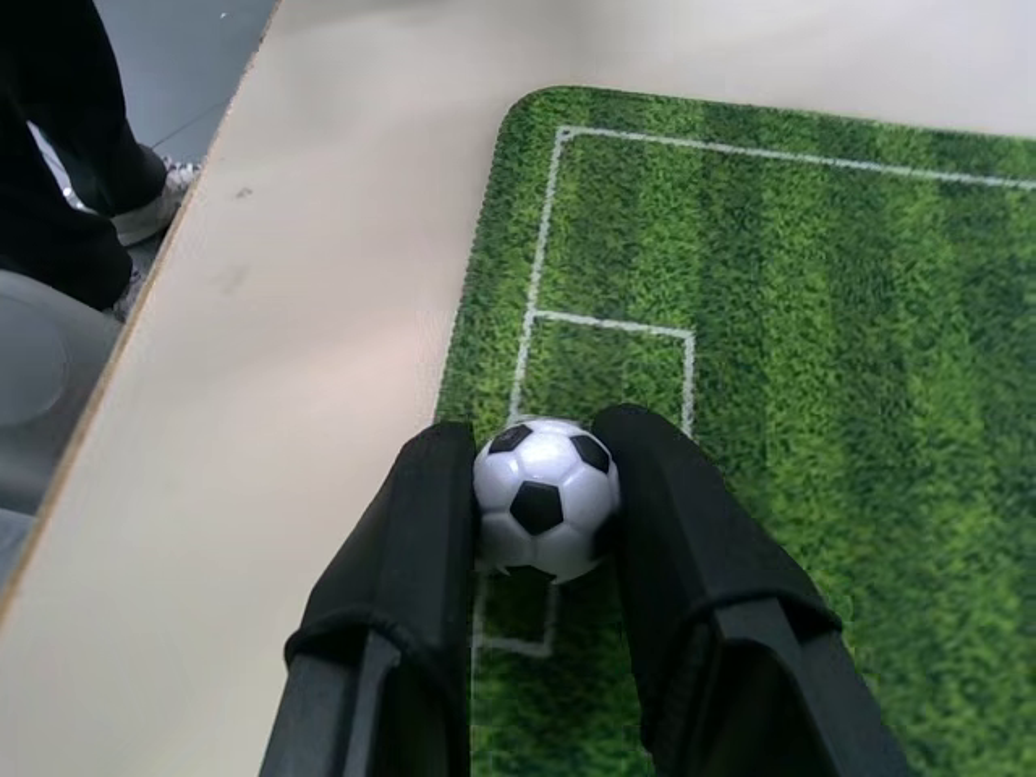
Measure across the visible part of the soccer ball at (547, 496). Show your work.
Real span ≈ 2.0 cm
Edges: (547, 420), (547, 572)
Apparent span = 572 − 420 = 152 px
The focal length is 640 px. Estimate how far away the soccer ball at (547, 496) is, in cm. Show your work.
Distance from the camera = focal length × real span ÷ apparent span = 640 × 2.0 ÷ 152 = 8.4 cm
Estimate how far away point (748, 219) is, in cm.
12.6
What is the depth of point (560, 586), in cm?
9.6
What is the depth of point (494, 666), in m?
0.092
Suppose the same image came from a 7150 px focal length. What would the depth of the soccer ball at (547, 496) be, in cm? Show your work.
Distance from the camera = focal length × real span ÷ apparent span = 7150 × 2.0 ÷ 152 = 94.1 cm
